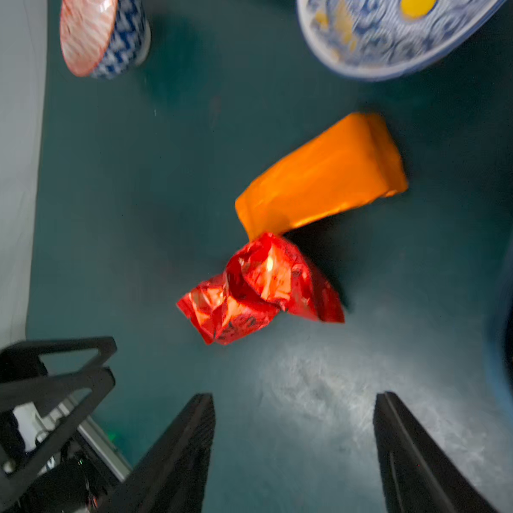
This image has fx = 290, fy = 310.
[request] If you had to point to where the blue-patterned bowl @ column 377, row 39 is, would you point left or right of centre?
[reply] right
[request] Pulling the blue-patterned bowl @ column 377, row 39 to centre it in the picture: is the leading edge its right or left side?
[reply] left
